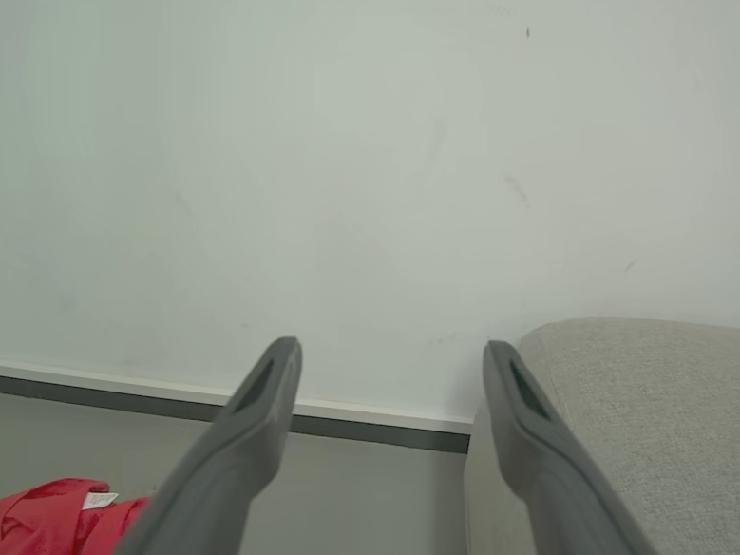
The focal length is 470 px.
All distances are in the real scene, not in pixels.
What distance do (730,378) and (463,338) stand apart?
0.35 metres

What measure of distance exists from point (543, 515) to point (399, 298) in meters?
0.57

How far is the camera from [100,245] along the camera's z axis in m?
0.67

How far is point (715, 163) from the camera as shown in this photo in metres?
0.51

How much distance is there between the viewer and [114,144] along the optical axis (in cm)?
60.8

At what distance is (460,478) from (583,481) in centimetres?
68.7

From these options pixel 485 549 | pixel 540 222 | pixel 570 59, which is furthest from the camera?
pixel 540 222

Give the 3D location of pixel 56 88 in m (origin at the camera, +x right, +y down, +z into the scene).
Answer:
(-0.380, -0.228, 0.589)

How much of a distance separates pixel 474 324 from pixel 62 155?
58.5 centimetres

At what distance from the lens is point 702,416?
0.30 meters

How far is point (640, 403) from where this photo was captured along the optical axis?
32.8 centimetres

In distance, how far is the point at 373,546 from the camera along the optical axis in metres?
0.58

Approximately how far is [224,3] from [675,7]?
0.47m

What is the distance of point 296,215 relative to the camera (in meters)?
0.61

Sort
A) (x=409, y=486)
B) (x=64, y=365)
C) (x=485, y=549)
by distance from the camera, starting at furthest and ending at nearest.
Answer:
(x=64, y=365), (x=409, y=486), (x=485, y=549)

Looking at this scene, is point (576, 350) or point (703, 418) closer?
point (703, 418)

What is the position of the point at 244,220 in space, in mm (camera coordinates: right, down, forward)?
(-165, -74, 624)

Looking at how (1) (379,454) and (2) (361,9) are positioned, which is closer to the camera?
(2) (361,9)

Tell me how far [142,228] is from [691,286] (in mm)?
733

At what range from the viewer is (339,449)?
730 mm

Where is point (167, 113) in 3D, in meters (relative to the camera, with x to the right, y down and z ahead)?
(-0.243, -0.196, 0.583)

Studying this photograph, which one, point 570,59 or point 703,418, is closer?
point 703,418

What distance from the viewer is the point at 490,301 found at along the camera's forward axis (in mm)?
622
